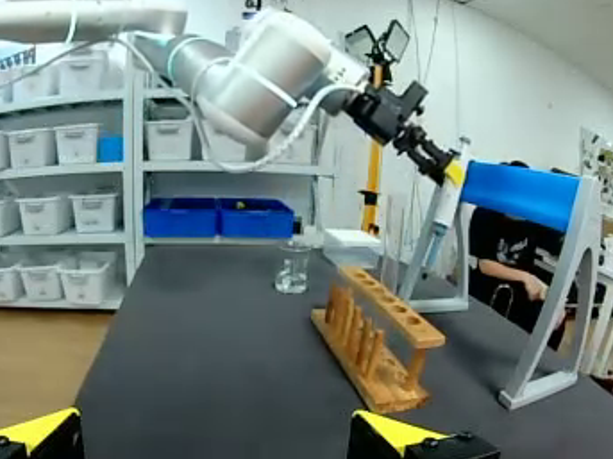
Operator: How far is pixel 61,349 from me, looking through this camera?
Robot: The depth is 159.3 cm.
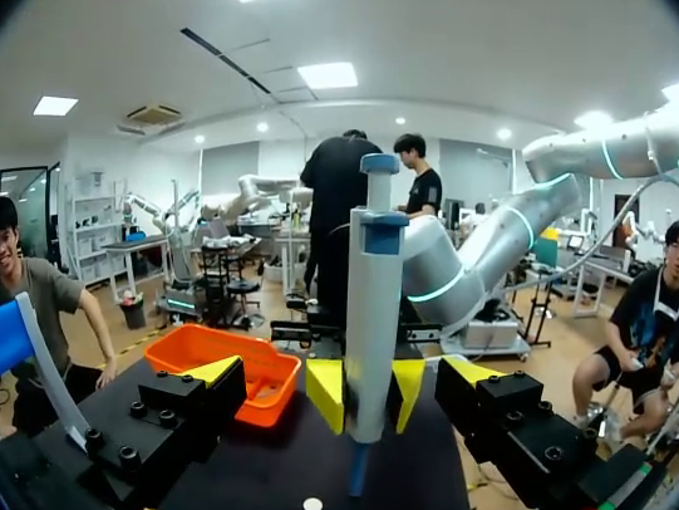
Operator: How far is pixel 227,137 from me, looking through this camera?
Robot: The depth is 472.6 cm.
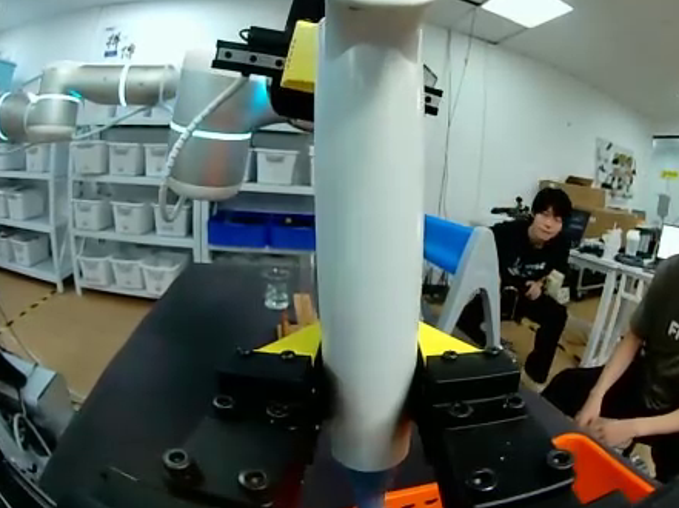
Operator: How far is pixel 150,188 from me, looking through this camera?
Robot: The depth is 236.8 cm.
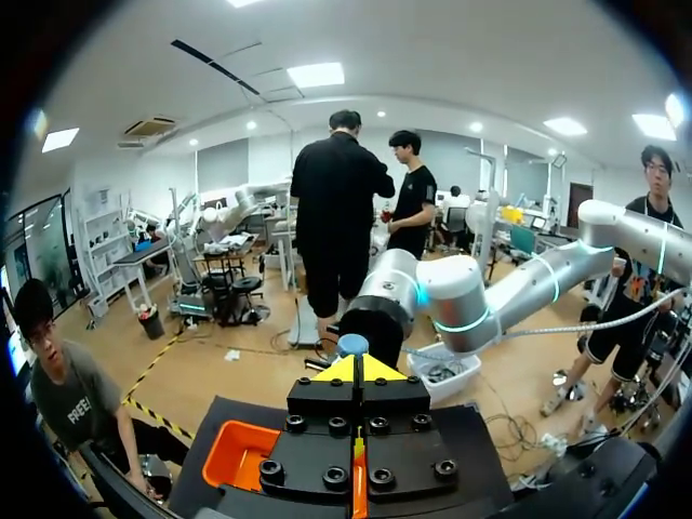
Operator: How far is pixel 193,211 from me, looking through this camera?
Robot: The depth is 241.6 cm.
